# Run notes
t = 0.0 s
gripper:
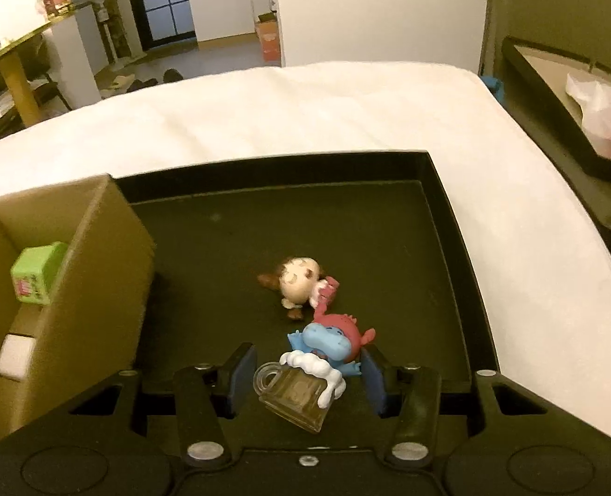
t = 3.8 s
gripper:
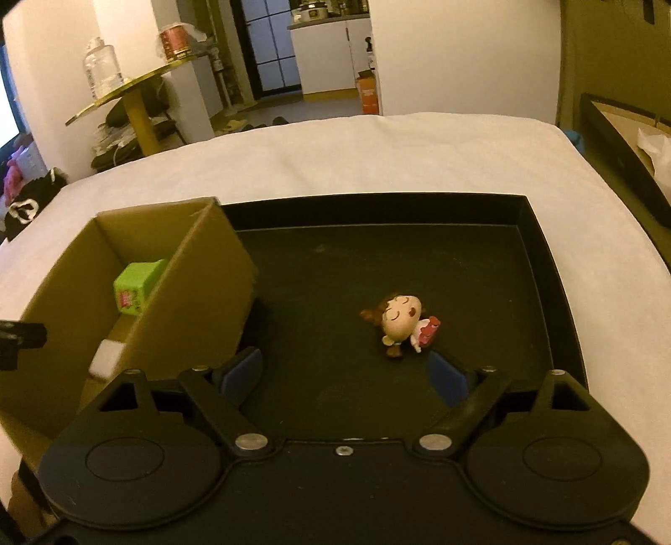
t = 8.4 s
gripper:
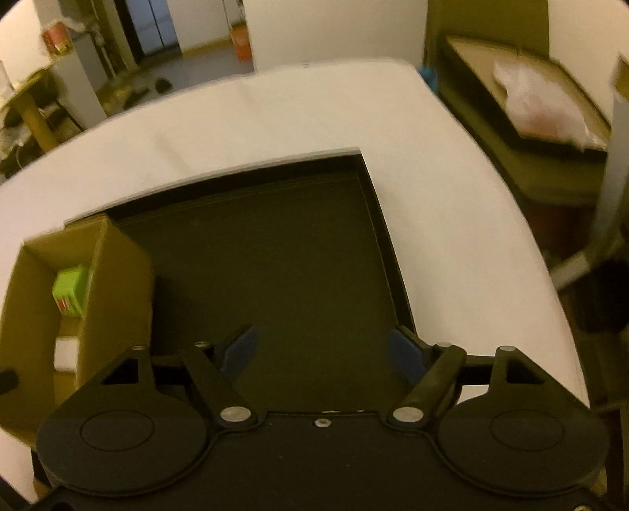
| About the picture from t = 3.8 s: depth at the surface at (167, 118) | 138.5 centimeters |
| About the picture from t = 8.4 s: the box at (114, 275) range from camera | 18.5 centimeters |
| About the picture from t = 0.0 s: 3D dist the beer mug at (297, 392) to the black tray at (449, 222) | 18.0 centimeters |
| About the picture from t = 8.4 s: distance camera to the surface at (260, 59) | 122.3 centimeters |
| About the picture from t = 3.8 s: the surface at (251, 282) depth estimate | 21.8 centimeters |
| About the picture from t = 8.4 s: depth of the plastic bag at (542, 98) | 32.5 centimeters |
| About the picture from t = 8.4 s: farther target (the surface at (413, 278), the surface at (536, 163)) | the surface at (536, 163) |
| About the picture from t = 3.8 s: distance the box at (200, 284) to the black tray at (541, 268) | 23.7 centimeters |
